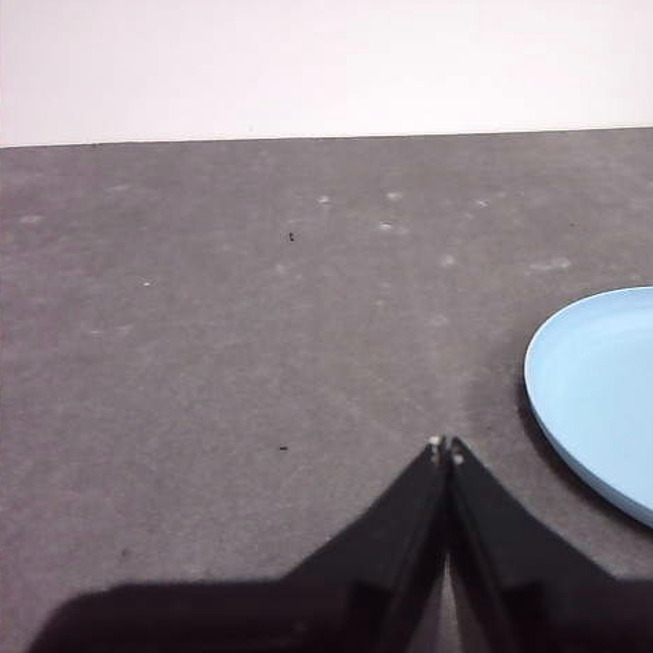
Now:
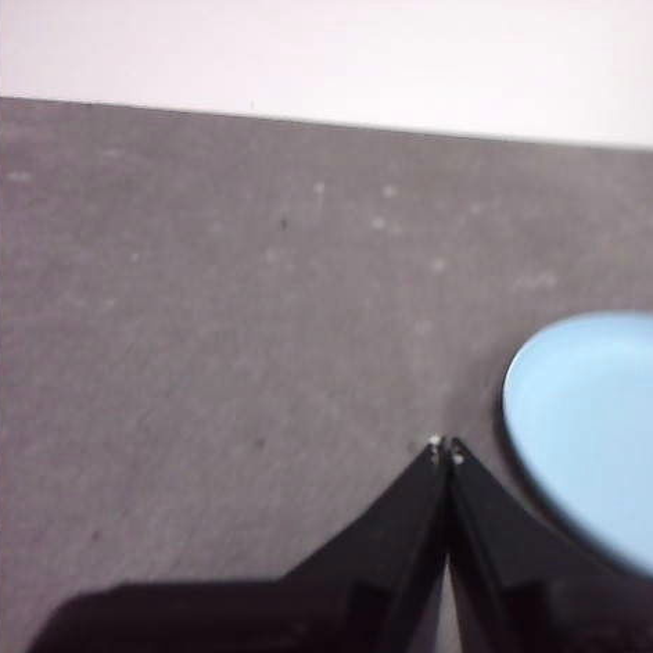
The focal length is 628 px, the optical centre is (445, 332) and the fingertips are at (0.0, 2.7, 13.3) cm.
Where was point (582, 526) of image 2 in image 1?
[618, 499]
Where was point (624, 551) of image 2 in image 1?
out of view
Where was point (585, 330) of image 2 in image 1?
[603, 307]
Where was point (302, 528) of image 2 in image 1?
[333, 527]
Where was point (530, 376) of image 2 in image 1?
[550, 357]
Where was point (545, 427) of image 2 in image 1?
[569, 404]
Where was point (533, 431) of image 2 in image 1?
[558, 409]
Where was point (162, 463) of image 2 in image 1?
[187, 477]
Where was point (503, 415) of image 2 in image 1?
[528, 397]
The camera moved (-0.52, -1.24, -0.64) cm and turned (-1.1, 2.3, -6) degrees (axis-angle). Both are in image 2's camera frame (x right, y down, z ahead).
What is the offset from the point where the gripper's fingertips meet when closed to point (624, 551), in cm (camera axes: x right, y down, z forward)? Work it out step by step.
Same point in image 1: out of view, so can't triangulate
Depth by eye ≈ 25.7 cm
Right of the camera = (x - centre x) · depth / focal length = (624 - 445) · 25.7 / 628 = 7.3 cm
Down from the camera = (y - centre y) · depth / focal length = (551 - 332) · 25.7 / 628 = 9.0 cm
From the fingertips = (right, down, depth) - fingertips = (7.3, 9.0, 25.7) - (0.0, 2.7, 13.3) = (7.3, 6.3, 12.4) cm
Is that point where the fingertips would close? no
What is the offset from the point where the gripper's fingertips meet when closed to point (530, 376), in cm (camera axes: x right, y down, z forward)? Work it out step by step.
Same point in image 1: (550, 357)
Lens distortion: small
Without the rotation = (550, 357) rotated by (1.1, -2.3, 6) degrees = (522, 354)
Parallax in y = 354 - 376 = -22 px
Pixels from centre = 354 - 332 = 22 px
Depth = (focal length · move down - pixels from centre · move ahead) / parallax = (628 · (-1.24) - 22 · (-0.64)) / (-22) = (-778.72 - (-14.08)) / (-22) = -764.64 / (-22) = 34.8 cm
Right of the camera = (x - centre x) · depth / focal length = (530 - 445) · 34.8 / 628 = 4.7 cm
Down from the camera = (y - centre y) · depth / focal length = (376 - 332) · 34.8 / 628 = 2.4 cm
From the fingertips = (right, down, depth) - fingertips = (4.7, 2.4, 34.8) - (0.0, 2.7, 13.3) = (4.7, -0.3, 21.5) cm
Is that point where the fingertips would close? no
